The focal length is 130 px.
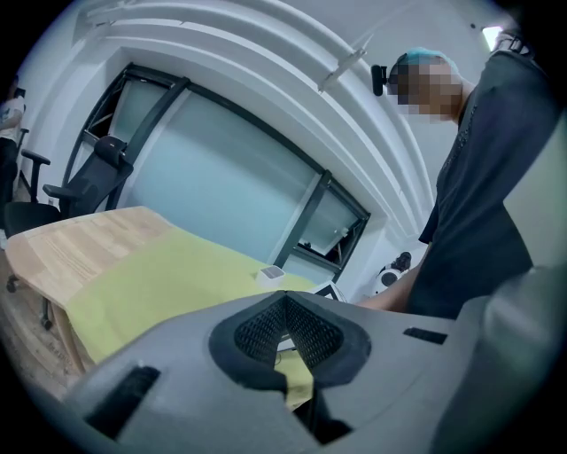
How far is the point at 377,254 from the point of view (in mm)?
1475

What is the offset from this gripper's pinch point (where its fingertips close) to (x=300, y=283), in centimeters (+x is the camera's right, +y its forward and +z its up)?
(11.5, 80.4, -36.1)

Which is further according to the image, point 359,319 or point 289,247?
point 289,247

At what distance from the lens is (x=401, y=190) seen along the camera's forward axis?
110.0cm

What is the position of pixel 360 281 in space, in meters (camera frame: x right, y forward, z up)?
(0.933, 1.436, -0.682)

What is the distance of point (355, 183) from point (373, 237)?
2.446ft

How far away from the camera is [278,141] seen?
111.2cm

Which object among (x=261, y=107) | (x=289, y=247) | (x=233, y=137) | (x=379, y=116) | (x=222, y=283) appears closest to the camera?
(x=222, y=283)

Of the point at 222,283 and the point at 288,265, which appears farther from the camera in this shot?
the point at 288,265

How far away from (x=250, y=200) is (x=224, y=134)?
63.4 centimetres

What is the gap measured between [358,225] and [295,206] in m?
0.993

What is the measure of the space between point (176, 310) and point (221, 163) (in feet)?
3.614

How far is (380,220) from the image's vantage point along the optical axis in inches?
58.57

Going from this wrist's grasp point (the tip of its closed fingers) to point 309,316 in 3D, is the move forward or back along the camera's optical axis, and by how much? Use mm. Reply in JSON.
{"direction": "back", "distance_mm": 36}

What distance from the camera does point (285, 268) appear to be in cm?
144.1

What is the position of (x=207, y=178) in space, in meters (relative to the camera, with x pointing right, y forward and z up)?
(-0.637, 1.001, 0.397)

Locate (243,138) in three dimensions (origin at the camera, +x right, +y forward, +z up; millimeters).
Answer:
(-355, 1024, 764)

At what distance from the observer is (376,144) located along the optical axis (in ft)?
2.797

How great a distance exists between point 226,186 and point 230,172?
128 millimetres

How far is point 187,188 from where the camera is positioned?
95.7 cm

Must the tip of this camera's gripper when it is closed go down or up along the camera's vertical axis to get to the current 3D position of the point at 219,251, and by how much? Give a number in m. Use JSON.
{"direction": "down", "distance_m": 0.090}

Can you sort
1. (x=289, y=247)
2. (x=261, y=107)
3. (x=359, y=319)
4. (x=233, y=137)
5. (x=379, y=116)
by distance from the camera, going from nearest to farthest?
(x=359, y=319) → (x=379, y=116) → (x=261, y=107) → (x=233, y=137) → (x=289, y=247)

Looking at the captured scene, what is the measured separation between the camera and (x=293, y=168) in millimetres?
1247

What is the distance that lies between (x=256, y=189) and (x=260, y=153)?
0.325 m

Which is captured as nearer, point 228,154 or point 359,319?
point 359,319

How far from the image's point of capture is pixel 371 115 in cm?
67.5

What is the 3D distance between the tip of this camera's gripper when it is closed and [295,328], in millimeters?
34
